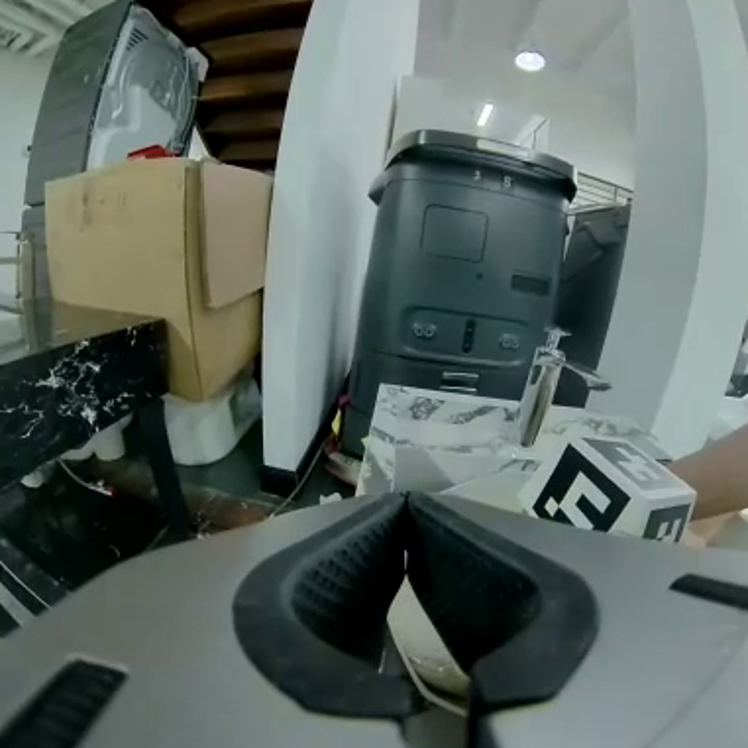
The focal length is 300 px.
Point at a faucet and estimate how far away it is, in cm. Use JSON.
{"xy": [536, 393], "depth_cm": 39.9}
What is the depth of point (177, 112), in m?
0.943
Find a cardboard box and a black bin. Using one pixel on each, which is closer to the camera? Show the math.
Cardboard box: at (150, 275), depth: about 44.7 cm
Black bin: at (472, 275), depth: about 75.0 cm
Depths: 44.7 < 75.0
Closer to the camera: cardboard box
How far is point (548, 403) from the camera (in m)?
0.399
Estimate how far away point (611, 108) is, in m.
3.818
